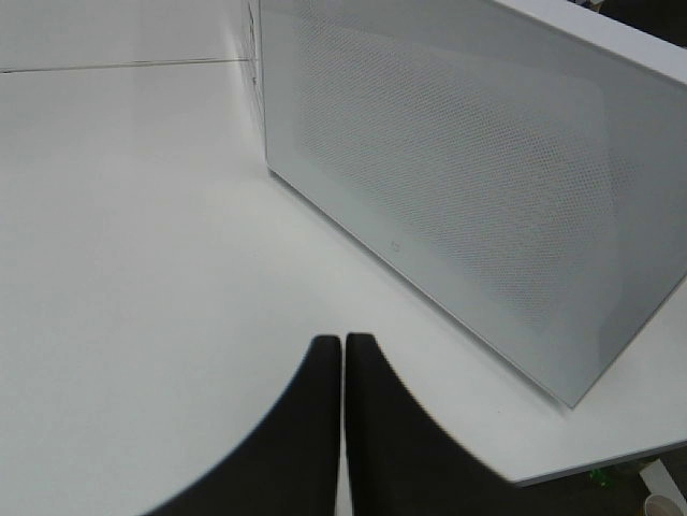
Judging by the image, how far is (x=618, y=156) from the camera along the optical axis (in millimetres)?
249

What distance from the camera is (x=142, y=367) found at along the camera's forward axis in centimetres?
38.4

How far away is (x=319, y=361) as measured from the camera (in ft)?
0.33

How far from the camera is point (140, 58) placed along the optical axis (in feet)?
2.16

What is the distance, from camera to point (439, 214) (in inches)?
14.44

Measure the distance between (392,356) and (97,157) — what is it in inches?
13.99

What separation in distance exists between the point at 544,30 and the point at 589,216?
0.314ft

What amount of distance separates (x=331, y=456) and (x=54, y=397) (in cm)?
36.0

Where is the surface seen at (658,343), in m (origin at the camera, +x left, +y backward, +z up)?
(-0.251, -0.424, -0.086)

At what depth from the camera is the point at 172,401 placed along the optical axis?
36.8cm

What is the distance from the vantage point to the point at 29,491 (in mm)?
324

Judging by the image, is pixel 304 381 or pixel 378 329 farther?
pixel 378 329

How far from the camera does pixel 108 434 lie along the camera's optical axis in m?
0.35

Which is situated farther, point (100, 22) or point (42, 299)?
point (100, 22)

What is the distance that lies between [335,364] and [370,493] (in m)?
0.04

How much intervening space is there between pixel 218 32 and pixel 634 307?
618 millimetres

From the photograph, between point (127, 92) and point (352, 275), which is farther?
point (127, 92)

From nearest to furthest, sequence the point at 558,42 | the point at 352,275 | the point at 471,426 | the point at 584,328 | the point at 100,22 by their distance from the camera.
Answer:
the point at 558,42 < the point at 584,328 < the point at 471,426 < the point at 352,275 < the point at 100,22

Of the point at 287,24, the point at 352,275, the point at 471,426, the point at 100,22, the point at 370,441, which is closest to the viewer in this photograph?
the point at 370,441

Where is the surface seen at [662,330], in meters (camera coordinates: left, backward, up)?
(-0.260, -0.433, -0.078)

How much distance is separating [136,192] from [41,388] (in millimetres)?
198

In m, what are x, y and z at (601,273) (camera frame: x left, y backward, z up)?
(-0.140, -0.287, -0.021)

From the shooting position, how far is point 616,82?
0.770ft
